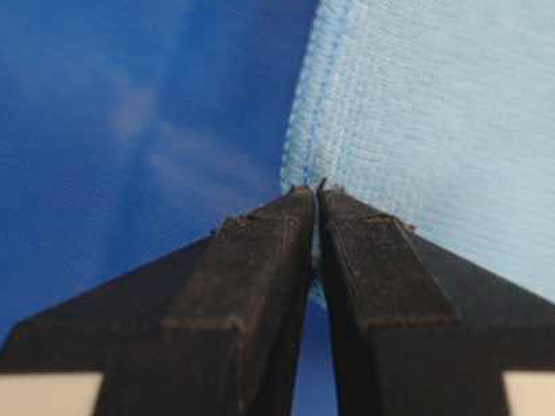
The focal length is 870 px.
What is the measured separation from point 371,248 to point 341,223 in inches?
0.53

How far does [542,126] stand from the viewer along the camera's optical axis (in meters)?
0.17

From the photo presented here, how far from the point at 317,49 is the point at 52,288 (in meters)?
0.08

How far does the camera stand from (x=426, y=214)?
17.2cm

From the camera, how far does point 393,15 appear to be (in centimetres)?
17.3

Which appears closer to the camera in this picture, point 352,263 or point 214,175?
point 352,263

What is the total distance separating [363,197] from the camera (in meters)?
0.17

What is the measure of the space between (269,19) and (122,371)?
12.1 centimetres

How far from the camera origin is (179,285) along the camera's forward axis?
0.10 meters

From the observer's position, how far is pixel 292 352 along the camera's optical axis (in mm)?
137

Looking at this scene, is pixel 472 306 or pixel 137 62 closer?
pixel 472 306

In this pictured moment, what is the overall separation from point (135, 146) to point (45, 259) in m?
0.03

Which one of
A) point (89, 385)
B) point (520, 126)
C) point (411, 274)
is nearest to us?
point (89, 385)

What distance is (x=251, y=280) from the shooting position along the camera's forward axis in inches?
3.99

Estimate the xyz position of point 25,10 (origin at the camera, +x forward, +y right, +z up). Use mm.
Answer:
(197, -57, 45)

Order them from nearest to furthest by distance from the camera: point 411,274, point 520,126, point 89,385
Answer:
1. point 89,385
2. point 411,274
3. point 520,126

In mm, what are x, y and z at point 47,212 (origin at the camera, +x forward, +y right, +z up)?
(194, -51, -1)

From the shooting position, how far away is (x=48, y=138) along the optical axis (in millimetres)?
194

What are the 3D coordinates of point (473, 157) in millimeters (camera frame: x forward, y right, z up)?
(171, 39, 10)

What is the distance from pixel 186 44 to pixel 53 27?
31mm

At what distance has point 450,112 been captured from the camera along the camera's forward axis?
0.17 m

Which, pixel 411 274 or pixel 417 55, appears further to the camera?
pixel 417 55

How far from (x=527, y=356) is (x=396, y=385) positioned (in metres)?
0.01
